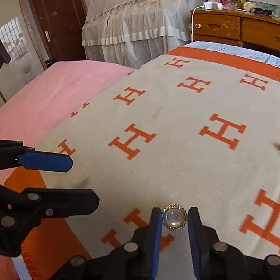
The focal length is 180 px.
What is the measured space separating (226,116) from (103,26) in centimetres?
180.7

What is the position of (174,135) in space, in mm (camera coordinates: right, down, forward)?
(39, -6, 202)

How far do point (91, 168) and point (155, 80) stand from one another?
0.201 m

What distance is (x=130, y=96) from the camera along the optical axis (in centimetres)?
29.9

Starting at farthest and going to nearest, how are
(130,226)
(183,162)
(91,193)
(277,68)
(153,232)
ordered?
(277,68) > (183,162) > (130,226) > (91,193) > (153,232)

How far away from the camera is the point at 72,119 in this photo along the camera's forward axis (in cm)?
30.4

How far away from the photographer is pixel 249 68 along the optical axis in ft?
0.945

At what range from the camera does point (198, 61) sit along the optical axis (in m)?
0.352

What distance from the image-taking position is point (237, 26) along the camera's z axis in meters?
0.743

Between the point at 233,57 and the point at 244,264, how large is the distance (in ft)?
1.383

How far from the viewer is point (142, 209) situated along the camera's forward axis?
5.84 inches

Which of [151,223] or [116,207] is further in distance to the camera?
[116,207]

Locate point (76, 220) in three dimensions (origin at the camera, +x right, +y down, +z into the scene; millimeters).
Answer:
(-67, 77, 159)

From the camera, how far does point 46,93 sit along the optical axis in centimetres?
94.5

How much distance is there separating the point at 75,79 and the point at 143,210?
91.8 centimetres

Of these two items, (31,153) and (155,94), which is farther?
(155,94)

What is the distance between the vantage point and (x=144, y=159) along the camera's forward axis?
189 millimetres

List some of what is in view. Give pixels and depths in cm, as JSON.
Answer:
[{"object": "H-patterned blanket", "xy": [203, 170], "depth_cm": 15.9}, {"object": "pink quilt", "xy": [58, 97], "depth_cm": 79.7}, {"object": "round pearl brooch", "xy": [174, 217], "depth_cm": 12.1}]
